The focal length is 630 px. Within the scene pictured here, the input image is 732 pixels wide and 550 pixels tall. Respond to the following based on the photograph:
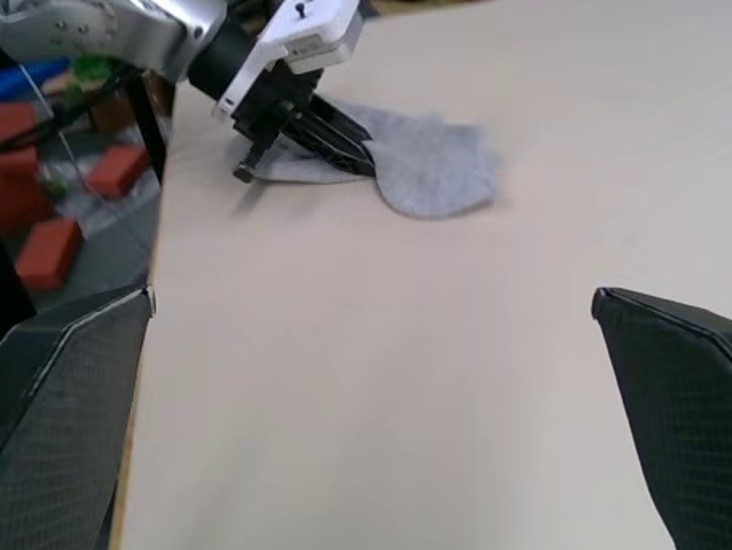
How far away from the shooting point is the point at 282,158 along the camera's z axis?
17.15 inches

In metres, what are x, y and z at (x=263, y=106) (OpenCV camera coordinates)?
(-0.062, -0.100, 0.367)

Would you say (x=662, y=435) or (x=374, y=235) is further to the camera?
(x=374, y=235)

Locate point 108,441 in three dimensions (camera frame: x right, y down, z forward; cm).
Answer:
(-3.4, 2.2, 8.3)

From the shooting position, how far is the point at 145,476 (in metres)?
0.259

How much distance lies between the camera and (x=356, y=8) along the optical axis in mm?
350

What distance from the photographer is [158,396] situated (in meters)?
0.292

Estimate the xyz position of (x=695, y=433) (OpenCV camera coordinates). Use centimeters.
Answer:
(4.0, 1.9, 7.9)

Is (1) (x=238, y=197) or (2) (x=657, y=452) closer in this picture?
(2) (x=657, y=452)

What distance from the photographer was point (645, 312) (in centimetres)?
9.2

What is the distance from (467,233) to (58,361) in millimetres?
306

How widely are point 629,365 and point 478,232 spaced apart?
26.5cm

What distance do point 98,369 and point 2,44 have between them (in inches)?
12.75

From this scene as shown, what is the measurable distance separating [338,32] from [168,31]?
97mm

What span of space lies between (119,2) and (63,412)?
0.318 m

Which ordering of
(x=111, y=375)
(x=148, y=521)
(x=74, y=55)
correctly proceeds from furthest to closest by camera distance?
1. (x=74, y=55)
2. (x=148, y=521)
3. (x=111, y=375)

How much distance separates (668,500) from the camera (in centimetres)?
8.6

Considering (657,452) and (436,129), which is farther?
(436,129)

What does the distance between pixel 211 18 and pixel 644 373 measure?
1.089 feet

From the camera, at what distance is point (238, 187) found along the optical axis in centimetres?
43.2

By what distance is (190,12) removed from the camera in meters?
0.346

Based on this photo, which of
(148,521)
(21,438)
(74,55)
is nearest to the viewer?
(21,438)

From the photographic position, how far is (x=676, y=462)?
0.275 feet
